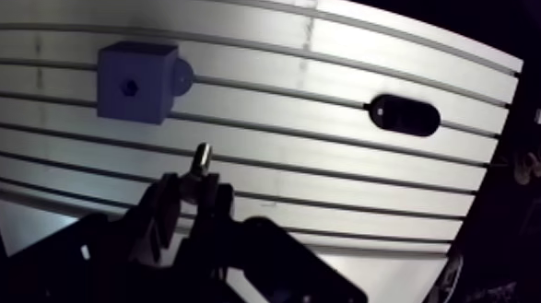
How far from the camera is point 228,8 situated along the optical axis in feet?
1.24

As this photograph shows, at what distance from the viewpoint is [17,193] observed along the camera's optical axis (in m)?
0.47

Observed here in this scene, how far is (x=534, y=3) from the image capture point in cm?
78.4

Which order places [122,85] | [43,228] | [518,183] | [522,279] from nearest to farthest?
[122,85], [43,228], [518,183], [522,279]

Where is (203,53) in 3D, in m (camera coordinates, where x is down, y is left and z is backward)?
(-0.115, 0.078, -0.399)

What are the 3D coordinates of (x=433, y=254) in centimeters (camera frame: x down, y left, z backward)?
(17.9, -28.5, -54.9)

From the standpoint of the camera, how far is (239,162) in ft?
1.52

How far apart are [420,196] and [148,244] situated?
0.47 metres

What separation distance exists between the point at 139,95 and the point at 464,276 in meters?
2.31

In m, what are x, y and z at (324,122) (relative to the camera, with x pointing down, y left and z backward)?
(-0.037, -0.069, -0.442)

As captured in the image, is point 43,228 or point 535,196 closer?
point 43,228

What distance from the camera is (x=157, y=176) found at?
1.524ft

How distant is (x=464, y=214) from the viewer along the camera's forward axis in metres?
0.52

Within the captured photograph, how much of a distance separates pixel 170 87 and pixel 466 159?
434 mm

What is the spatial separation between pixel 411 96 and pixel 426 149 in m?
0.09

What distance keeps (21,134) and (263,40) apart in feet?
1.22

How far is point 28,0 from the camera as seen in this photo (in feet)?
1.14

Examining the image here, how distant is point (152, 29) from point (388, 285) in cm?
54.1

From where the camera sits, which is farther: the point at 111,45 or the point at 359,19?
the point at 359,19

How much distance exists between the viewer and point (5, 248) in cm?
49.6

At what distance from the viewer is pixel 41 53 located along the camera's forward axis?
0.38m

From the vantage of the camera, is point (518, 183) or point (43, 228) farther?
point (518, 183)

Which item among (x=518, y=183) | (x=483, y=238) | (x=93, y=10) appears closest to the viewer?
(x=93, y=10)
